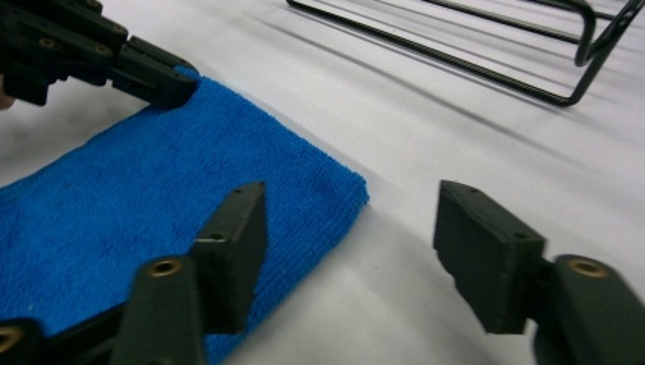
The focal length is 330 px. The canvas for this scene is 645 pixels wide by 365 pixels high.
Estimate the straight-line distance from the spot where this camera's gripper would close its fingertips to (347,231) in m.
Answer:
0.020

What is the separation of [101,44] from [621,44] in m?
0.261

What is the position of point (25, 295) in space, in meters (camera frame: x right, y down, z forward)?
(-0.116, 0.044, 0.128)

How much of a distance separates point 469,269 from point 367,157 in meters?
0.086

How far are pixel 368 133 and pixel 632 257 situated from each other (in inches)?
4.34

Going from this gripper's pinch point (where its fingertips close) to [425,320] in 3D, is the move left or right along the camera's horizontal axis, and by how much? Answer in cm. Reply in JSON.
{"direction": "right", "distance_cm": 2.7}

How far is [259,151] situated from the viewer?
16.4 cm

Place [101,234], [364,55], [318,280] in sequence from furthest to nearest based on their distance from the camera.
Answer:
1. [364,55]
2. [101,234]
3. [318,280]

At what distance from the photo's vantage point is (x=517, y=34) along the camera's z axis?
0.181 m

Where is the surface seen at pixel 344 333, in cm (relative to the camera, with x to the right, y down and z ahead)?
(0.8, 5.4, 11.8)

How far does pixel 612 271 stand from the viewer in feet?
0.204

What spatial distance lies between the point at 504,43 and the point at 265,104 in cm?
13.7

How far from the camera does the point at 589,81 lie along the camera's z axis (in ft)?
0.441

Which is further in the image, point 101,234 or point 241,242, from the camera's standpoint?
point 101,234

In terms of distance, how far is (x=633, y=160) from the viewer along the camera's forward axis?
0.426ft

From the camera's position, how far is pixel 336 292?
0.415 feet

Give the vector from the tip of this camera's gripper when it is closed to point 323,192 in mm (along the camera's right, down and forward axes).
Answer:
(-8, -2, 20)

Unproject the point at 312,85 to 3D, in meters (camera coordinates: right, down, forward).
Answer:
(-0.005, -0.056, 0.193)

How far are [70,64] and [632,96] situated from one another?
0.261 m

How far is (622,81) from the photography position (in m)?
0.151

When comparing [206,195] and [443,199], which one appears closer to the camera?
[443,199]

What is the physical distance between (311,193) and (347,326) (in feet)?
0.170

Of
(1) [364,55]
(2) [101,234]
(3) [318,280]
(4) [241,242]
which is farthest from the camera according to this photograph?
(1) [364,55]

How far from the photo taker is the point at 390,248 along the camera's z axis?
131 millimetres

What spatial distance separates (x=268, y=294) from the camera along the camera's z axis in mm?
116

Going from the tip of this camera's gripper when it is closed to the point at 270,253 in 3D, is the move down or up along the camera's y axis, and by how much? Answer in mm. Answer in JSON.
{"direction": "down", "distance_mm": 18}

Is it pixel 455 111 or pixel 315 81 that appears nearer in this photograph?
pixel 455 111
